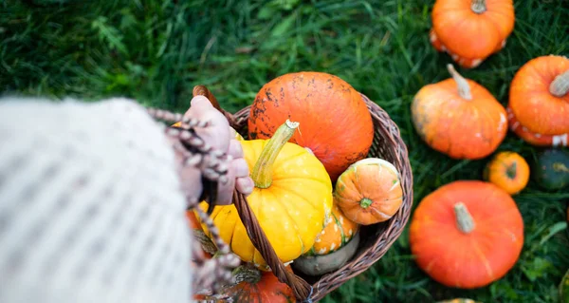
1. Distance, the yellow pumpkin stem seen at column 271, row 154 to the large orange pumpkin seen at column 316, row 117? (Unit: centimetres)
That's roughly 14.8 cm.
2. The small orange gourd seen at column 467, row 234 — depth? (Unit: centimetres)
Roughly 92.6 cm from the viewpoint.
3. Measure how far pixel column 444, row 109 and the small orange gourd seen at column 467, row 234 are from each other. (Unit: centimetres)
Just about 20.8 cm.
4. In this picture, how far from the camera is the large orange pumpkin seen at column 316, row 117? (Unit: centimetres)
Looks like 80.8 cm.
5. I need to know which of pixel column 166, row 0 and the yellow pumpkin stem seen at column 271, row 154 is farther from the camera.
Pixel column 166, row 0, it's more distant.
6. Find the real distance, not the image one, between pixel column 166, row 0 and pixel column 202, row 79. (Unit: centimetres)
Roughly 17.1 cm.
